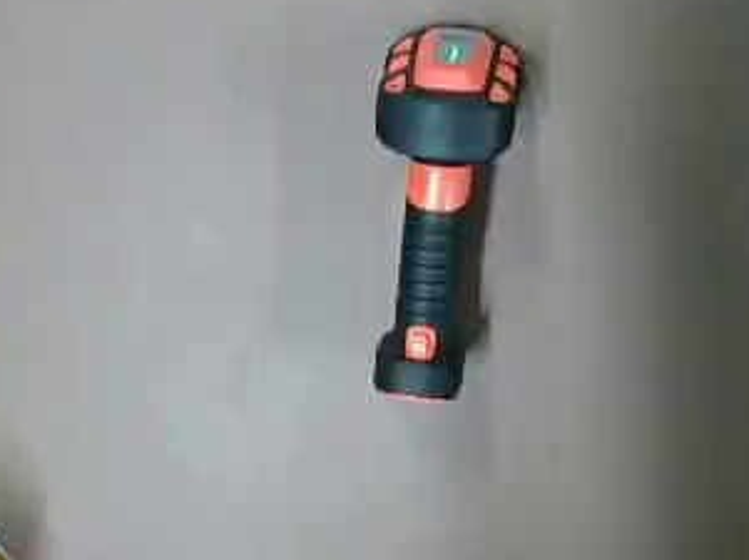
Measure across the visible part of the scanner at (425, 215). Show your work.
True size: about 18.7 cm
Edges: (392, 393), (461, 29)
Size in pixels = sqrt((461 - 392)^2 + (393 - 29)^2) = 370 px
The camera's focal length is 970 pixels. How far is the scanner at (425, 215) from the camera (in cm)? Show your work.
Distance = focal length * true size / size in pixels = 970 * 18.7 / 370 = 49.0 cm
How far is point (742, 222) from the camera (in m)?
0.542
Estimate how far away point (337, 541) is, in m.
0.613
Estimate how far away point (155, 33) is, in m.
0.545
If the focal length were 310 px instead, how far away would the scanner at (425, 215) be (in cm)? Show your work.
Distance = focal length * true size / size in pixels = 310 * 18.7 / 370 = 15.7 cm
